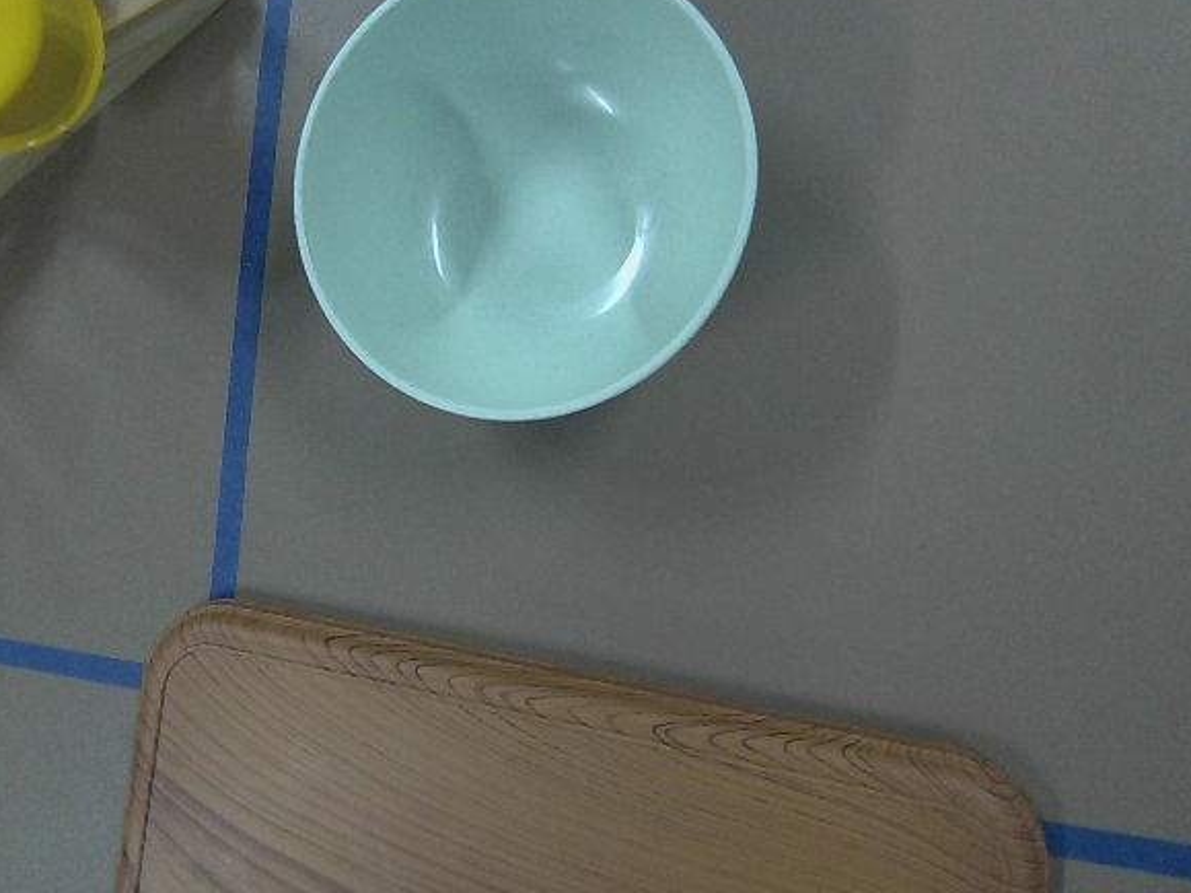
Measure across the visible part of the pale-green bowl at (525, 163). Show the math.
Actual span ≈ 13.4 cm
Edges: (295, 182), (755, 182)
Apparent span = 755 - 295 = 460 px
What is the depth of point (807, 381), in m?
0.30
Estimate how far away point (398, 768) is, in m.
0.32
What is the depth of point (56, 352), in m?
0.37
